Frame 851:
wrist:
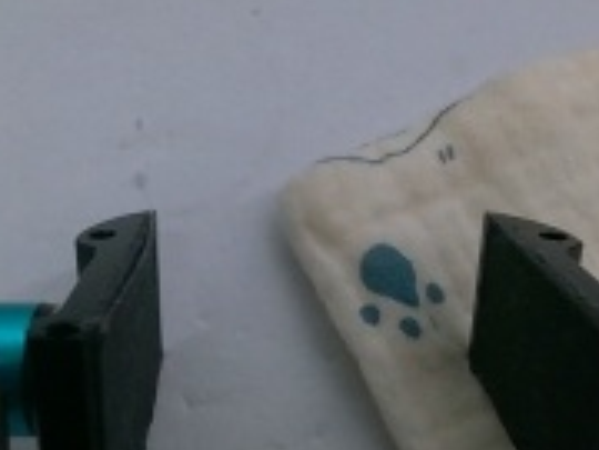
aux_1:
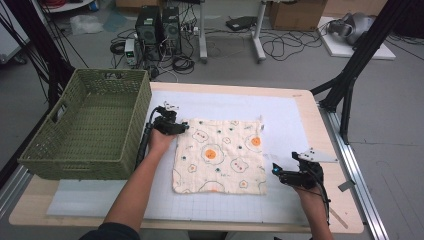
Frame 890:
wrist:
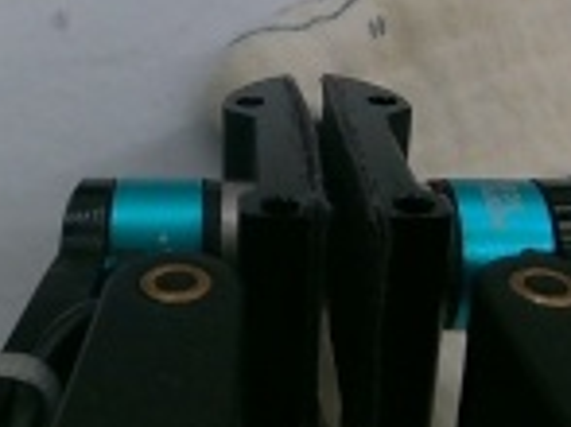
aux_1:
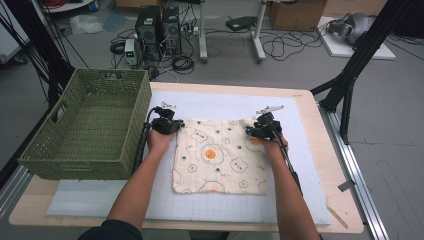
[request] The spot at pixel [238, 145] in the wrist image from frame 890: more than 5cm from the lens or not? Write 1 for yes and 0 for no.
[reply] 1
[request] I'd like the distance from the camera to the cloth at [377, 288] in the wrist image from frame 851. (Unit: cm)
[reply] 11.6cm
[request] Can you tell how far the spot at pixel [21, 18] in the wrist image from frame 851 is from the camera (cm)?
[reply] 14.2cm
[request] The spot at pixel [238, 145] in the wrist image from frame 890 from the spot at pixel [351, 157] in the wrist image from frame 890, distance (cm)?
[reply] 1.4cm
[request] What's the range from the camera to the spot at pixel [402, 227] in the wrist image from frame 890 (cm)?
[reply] 7.8cm
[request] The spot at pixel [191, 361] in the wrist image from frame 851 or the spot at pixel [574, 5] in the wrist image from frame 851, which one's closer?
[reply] the spot at pixel [191, 361] in the wrist image from frame 851
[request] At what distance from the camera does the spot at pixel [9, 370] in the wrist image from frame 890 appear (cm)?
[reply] 6.7cm
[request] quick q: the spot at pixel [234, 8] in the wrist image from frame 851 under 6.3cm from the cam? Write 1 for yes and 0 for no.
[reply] 0
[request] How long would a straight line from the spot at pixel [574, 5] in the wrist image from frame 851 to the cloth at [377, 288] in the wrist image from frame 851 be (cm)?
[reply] 8.0cm
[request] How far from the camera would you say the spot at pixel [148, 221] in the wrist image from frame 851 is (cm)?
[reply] 10.1cm
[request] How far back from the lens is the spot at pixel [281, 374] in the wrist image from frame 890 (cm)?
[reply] 8.2cm
